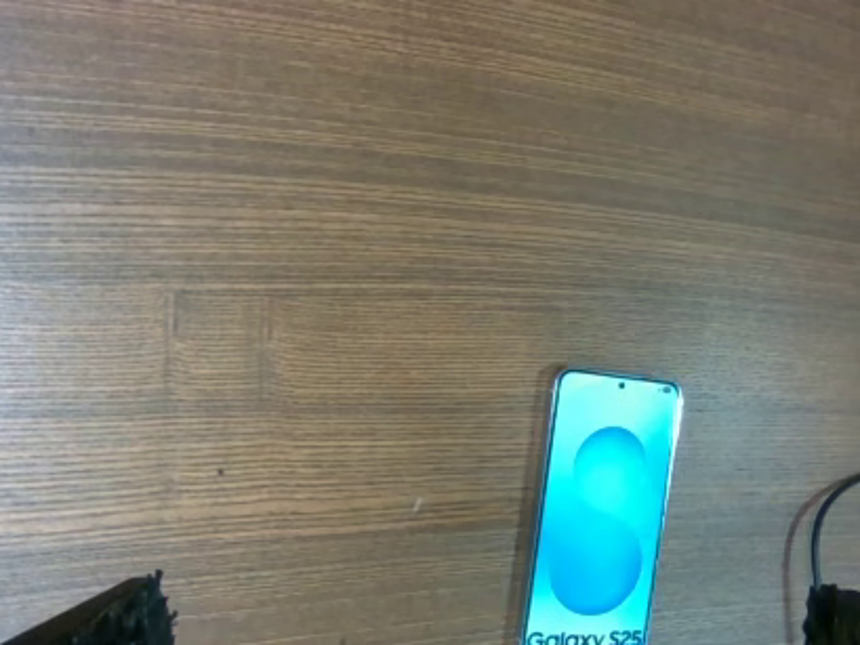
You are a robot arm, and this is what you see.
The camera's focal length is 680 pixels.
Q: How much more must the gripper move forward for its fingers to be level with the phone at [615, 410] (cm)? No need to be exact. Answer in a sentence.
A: The axial distance from the jaws to the phone at [615, 410] is 22 cm.
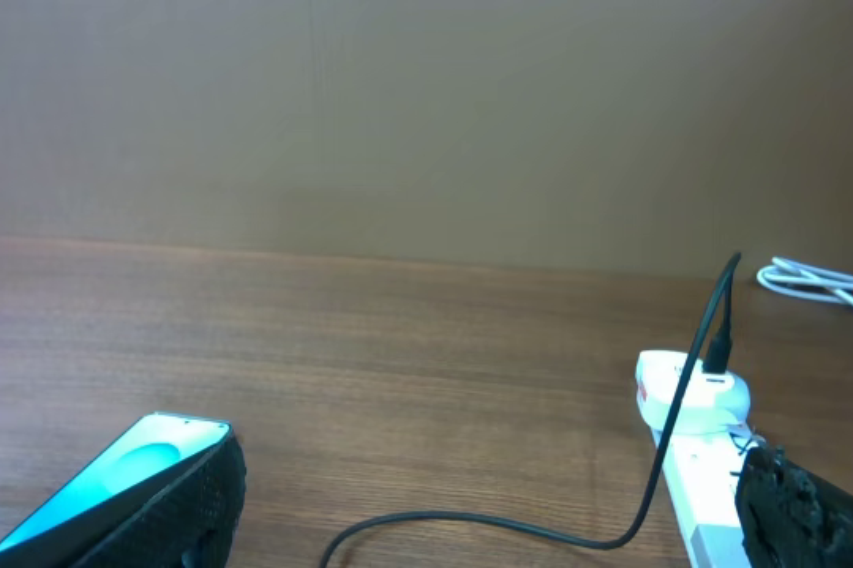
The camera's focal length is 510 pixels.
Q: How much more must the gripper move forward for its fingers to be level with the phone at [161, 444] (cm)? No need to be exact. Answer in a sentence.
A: The axial distance from the jaws to the phone at [161, 444] is 19 cm.
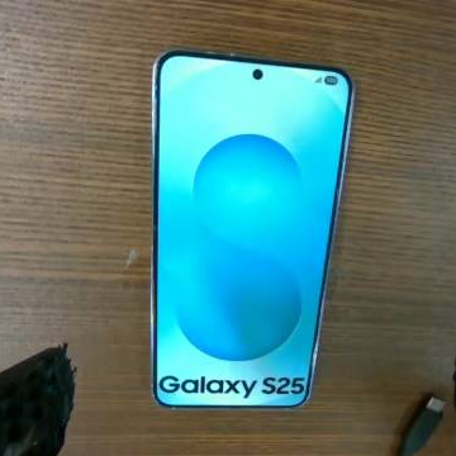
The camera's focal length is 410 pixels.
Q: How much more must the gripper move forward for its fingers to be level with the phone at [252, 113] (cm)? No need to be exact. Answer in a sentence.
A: The axial distance from the jaws to the phone at [252, 113] is 8 cm.
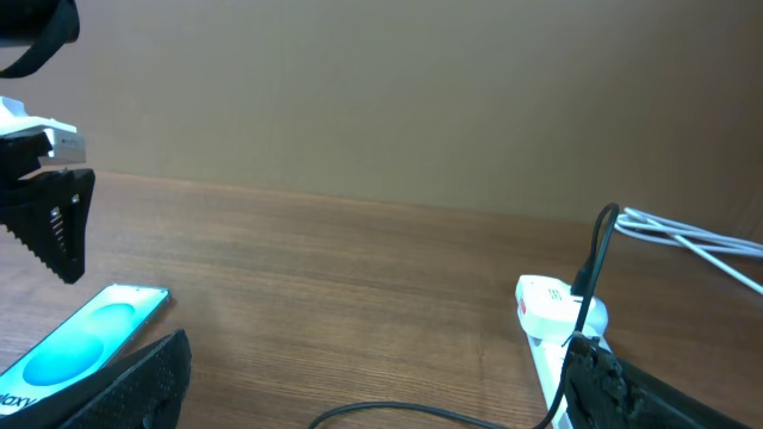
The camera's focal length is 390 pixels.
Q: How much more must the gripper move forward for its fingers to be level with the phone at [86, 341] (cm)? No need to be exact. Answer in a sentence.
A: The axial distance from the jaws to the phone at [86, 341] is 17 cm.
